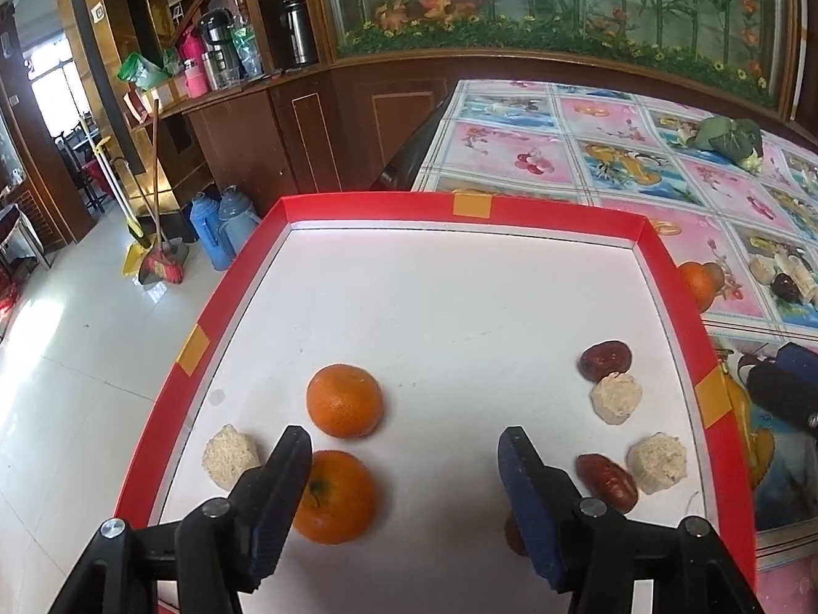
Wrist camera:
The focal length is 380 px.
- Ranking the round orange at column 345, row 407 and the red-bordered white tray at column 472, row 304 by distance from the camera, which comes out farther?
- Out of the round orange at column 345, row 407 and the red-bordered white tray at column 472, row 304, the one further from the camera is the red-bordered white tray.
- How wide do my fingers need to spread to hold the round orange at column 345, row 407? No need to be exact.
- The span of the round orange at column 345, row 407 from edge to edge is 3 centimeters.
